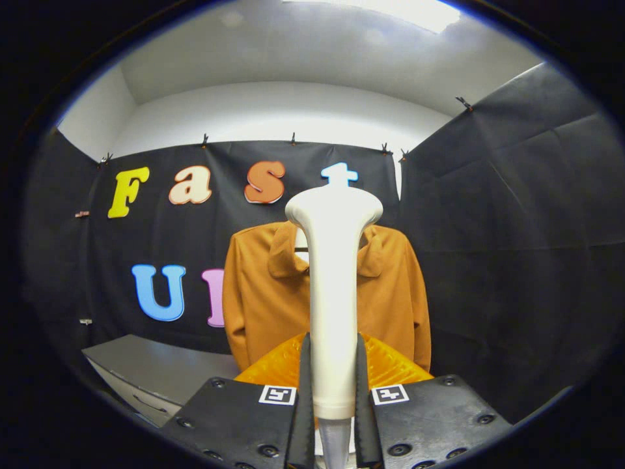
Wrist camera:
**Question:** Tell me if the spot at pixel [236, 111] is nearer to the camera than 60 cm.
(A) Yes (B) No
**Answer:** (B)

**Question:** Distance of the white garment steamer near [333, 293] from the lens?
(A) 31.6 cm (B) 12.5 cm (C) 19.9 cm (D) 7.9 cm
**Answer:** (B)

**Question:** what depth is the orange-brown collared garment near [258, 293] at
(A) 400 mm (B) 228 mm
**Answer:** (A)

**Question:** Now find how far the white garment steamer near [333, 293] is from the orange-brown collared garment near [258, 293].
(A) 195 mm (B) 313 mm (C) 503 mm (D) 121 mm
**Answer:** (B)

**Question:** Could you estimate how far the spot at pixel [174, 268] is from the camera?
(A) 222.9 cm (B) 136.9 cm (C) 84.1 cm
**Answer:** (C)

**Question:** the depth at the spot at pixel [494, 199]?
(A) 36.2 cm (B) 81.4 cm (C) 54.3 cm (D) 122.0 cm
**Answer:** (C)

